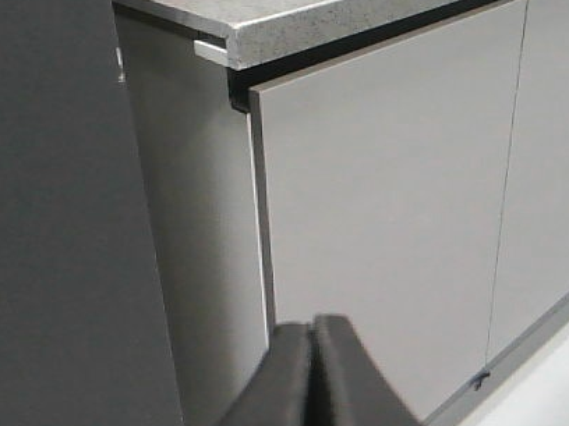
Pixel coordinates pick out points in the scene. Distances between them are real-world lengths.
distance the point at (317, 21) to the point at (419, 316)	54.6 centimeters
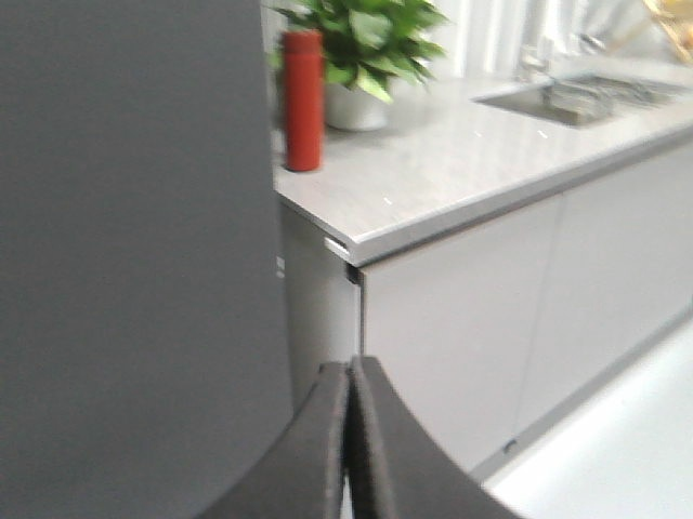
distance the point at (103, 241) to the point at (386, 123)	85.1 centimeters
